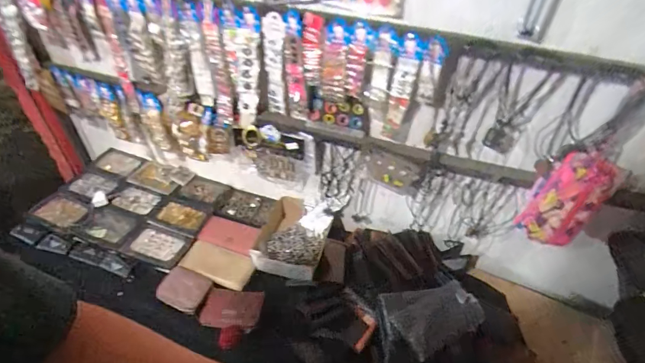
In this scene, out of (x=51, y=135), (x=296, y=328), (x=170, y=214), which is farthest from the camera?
(x=51, y=135)

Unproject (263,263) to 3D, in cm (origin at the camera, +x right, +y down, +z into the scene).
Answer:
(-15.8, 21.9, 96.0)

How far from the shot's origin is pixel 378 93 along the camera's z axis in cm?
75.8

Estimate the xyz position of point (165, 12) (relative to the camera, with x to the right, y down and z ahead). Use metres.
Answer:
(-0.365, -0.395, 0.836)

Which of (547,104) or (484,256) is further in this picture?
(484,256)

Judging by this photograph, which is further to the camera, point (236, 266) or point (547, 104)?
point (236, 266)

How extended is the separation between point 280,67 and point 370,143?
0.279 metres

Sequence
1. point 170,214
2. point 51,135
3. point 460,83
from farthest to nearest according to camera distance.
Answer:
1. point 51,135
2. point 170,214
3. point 460,83

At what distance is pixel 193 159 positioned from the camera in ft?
3.940

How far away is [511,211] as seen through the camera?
0.902 metres

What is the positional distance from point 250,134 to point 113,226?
0.528 m

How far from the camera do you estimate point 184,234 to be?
106.3 centimetres

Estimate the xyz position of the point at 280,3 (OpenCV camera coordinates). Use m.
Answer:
(-0.093, -0.393, 0.792)

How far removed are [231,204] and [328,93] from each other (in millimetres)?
548

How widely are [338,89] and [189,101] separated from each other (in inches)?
15.95

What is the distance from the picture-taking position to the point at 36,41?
1076mm

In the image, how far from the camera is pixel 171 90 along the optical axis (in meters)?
0.947

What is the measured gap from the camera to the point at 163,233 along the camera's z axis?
106.3 centimetres

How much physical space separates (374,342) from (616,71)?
69.7 centimetres

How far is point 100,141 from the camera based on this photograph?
129.6 centimetres

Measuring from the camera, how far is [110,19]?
89.0 centimetres

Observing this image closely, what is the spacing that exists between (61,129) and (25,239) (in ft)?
1.344

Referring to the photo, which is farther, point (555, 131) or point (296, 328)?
point (296, 328)
